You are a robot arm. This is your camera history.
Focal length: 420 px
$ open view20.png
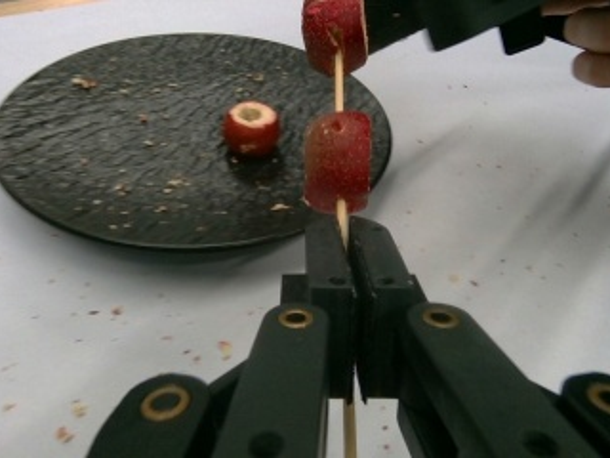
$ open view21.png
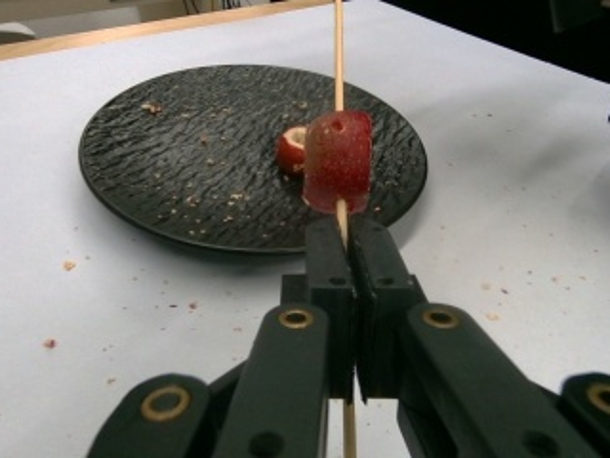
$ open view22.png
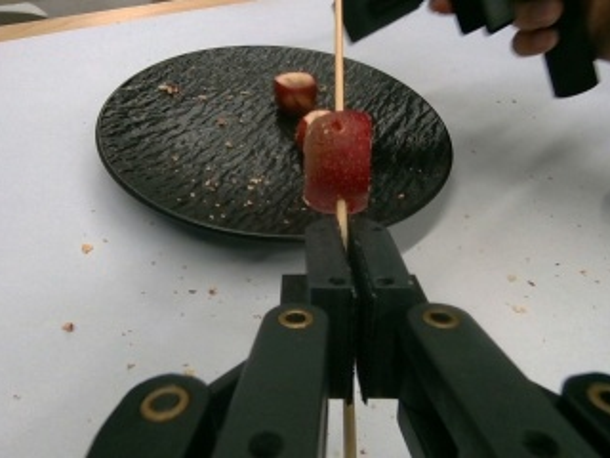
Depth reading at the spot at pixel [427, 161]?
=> 24.1 centimeters
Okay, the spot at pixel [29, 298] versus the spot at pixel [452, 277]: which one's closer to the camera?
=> the spot at pixel [29, 298]
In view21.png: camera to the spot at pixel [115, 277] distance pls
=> 19.5 centimeters
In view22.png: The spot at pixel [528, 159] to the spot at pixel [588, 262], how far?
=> 9.4 centimeters
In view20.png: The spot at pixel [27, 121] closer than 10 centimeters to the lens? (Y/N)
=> N
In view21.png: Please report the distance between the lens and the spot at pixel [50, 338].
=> 16.9 centimeters
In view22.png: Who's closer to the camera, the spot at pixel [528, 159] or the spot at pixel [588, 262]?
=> the spot at pixel [588, 262]
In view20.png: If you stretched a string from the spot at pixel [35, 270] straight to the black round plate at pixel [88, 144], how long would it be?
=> 7.5 centimeters
